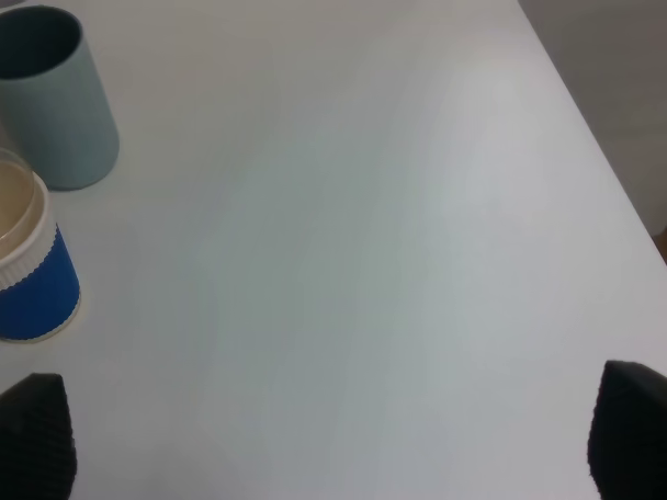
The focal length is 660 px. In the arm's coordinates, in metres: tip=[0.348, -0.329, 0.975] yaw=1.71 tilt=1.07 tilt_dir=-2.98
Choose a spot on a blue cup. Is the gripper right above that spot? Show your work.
Blue cup: pixel (11, 269)
Where the gripper would land: below the image
Offset right in the image ~ -0.157 m
Offset up in the image ~ 0.151 m
Image right, in the arm's axes = (cos(yaw), sin(yaw)) = (cos(1.71), sin(1.71)) = (-0.139, 0.990)
Image up, in the arm's axes = (-sin(yaw), cos(yaw)) = (-0.990, -0.139)
Move = offset right * image right + offset up * image up = -0.157 * (-0.139, 0.990) + 0.151 * (-0.990, -0.139) = (-0.128, -0.176) m
Target = tip + move = (0.348, -0.329) + (-0.128, -0.176) = (0.220, -0.505) m
Length of the move = sqrt((-0.128)**2 + (-0.176)**2) = 0.218 m
Lined up (within 0.02 m)? 0.218 >= 0.02, so no
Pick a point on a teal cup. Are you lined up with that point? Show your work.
Teal cup: pixel (45, 99)
Where the gripper would land: below the image
Offset right in the image ~ -0.165 m
Offset up in the image ~ 0.269 m
Image right, in the arm's axes = (cos(yaw), sin(yaw)) = (cos(1.71), sin(1.71)) = (-0.139, 0.990)
Image up, in the arm's axes = (-sin(yaw), cos(yaw)) = (-0.990, -0.139)
Move = offset right * image right + offset up * image up = -0.165 * (-0.139, 0.990) + 0.269 * (-0.990, -0.139) = (-0.243, -0.201) m
Target = tip + move = (0.348, -0.329) + (-0.243, -0.201) = (0.105, -0.530) m
Length of the move = sqrt((-0.243)**2 + (-0.201)**2) = 0.315 m
Lined up (within 0.02 m)? 0.315 >= 0.02, so no
